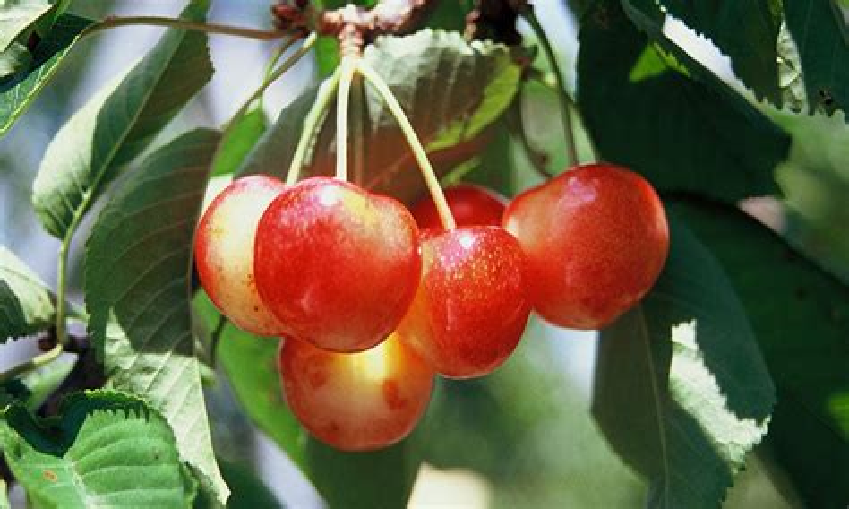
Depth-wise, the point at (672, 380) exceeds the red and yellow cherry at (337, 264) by 49 mm.
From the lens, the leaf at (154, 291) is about 322 mm away.
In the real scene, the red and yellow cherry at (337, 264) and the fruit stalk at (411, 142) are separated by 31 mm, point to point.
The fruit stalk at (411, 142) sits 304 mm from the camera.
